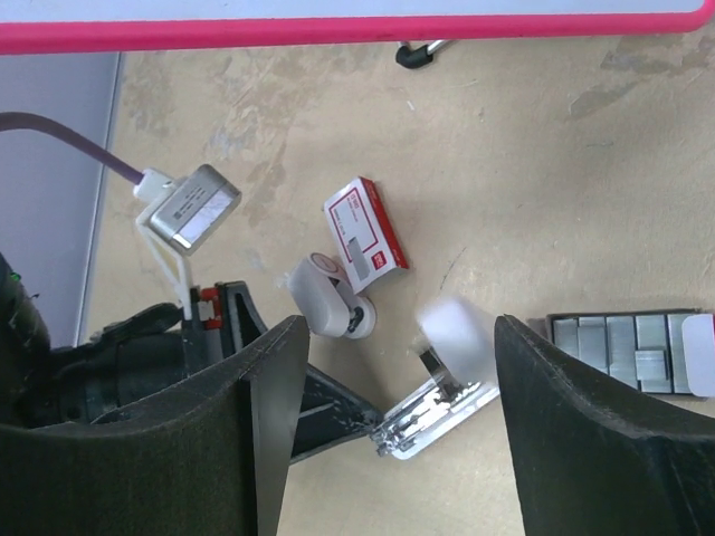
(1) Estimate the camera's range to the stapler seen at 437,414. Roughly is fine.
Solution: Close to 0.27m.
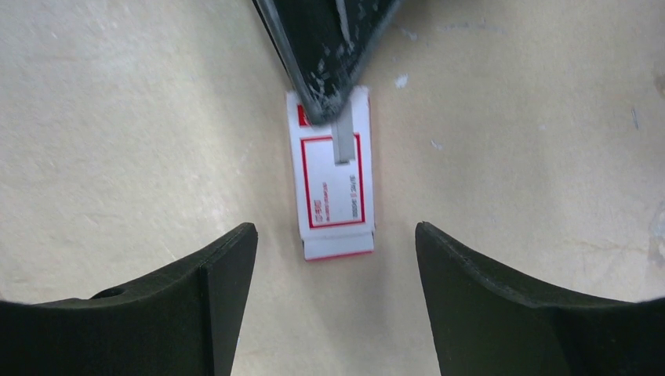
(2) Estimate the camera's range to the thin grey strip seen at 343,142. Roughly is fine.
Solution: Close to 0.16m.
